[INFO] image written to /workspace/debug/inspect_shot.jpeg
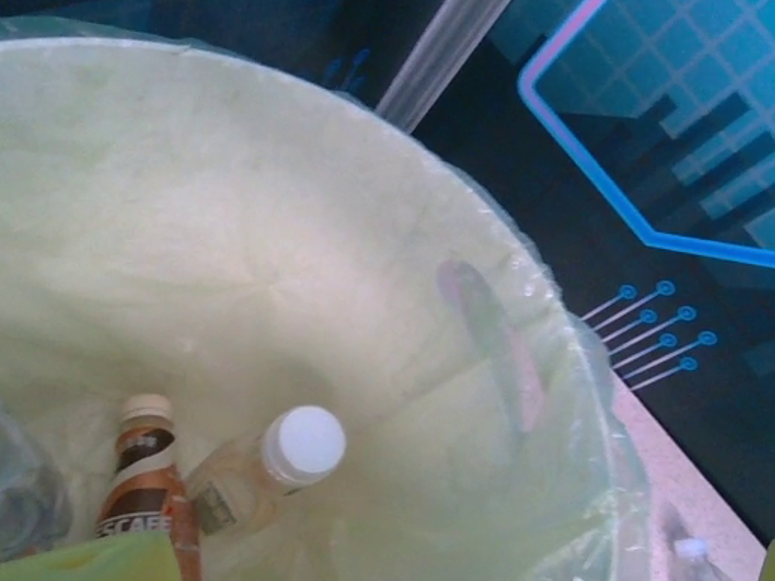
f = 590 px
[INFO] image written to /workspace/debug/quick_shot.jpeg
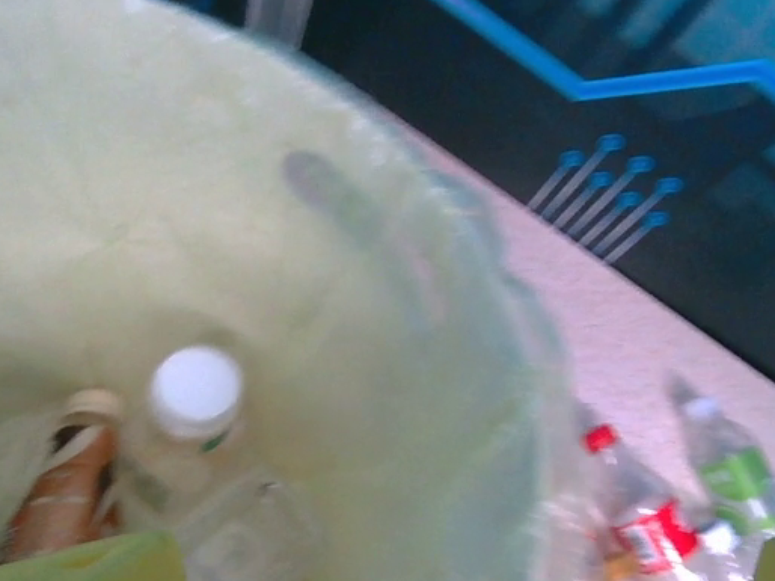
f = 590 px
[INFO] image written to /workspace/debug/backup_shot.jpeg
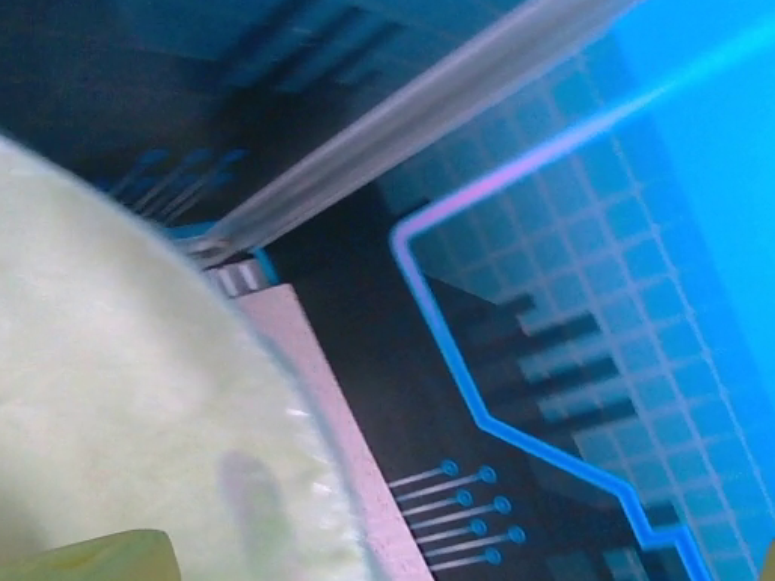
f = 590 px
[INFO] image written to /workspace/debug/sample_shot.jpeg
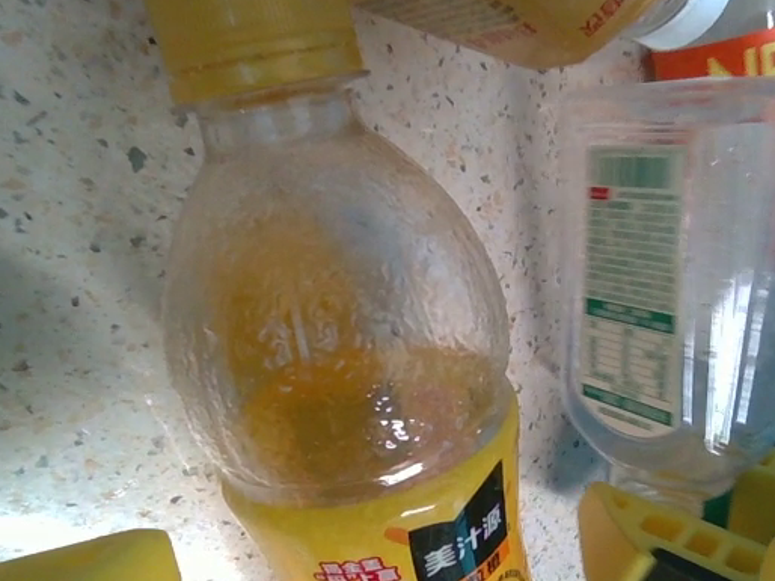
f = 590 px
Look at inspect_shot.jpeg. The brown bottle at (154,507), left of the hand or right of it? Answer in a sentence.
To line up with the brown bottle at (154,507), the gripper must shift left.

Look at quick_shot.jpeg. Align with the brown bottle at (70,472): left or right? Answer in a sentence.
To reach the brown bottle at (70,472), the hand has to go left.

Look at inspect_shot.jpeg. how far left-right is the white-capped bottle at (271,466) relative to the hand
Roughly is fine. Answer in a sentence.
With respect to the gripper tips, the lateral displacement of the white-capped bottle at (271,466) is 11 cm to the left.

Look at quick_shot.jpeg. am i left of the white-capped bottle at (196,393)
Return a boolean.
False

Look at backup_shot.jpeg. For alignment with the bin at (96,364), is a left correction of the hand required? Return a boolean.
True

